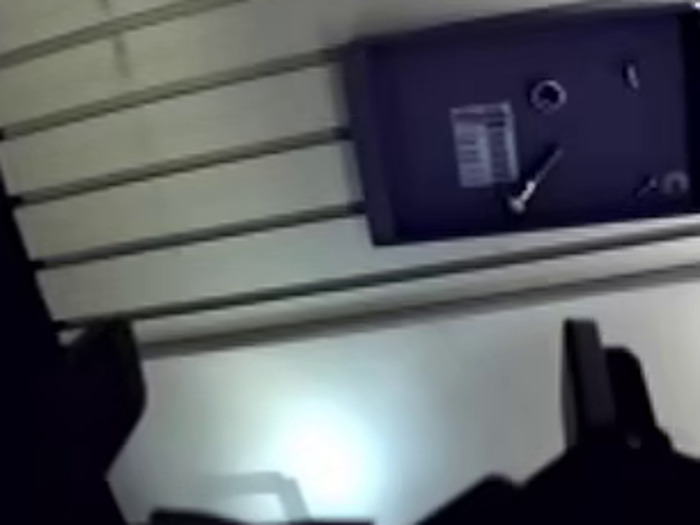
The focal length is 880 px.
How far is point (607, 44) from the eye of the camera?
491 millimetres

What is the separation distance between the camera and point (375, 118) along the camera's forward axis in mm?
516

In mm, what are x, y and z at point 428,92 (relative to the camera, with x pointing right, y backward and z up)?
(46, -524, 102)

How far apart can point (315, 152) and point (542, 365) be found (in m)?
0.205

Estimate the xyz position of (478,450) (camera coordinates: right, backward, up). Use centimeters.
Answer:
(8.8, -60.4, -13.2)

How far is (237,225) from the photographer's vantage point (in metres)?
0.595

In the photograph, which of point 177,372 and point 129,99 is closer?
point 129,99

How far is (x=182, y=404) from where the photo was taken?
2.076 ft

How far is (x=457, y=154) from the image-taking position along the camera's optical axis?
1.754ft

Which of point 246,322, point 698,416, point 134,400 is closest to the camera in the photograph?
point 134,400

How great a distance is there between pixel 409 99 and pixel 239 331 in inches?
8.13

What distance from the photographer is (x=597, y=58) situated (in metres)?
0.495

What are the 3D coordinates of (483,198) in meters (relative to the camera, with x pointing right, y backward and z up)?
(0.083, -0.542, 0.040)

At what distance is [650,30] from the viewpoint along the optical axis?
48.3 cm

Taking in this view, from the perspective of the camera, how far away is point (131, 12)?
0.545m

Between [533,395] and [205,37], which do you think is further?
[533,395]

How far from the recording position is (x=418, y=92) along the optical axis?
52.5 cm

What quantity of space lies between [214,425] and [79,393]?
1.642 ft

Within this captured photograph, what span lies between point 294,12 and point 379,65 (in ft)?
0.207

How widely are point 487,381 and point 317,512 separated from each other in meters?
0.176

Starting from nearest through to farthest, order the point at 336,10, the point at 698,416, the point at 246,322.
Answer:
the point at 336,10, the point at 698,416, the point at 246,322

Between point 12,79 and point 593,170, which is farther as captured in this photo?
point 12,79

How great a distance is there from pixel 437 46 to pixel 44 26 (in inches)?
10.58
